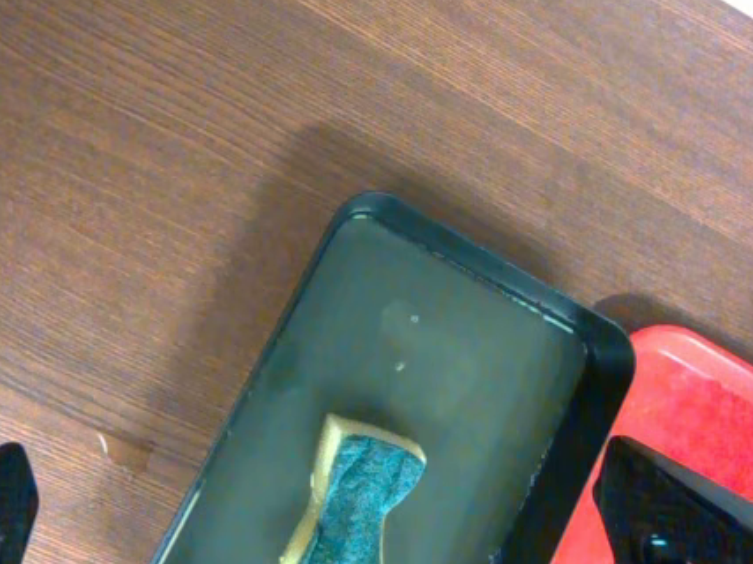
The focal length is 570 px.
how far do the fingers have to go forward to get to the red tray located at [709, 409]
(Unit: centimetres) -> 21.4 centimetres
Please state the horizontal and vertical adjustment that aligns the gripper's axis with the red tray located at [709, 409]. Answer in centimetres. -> right: 24.7 centimetres, then down: 16.7 centimetres
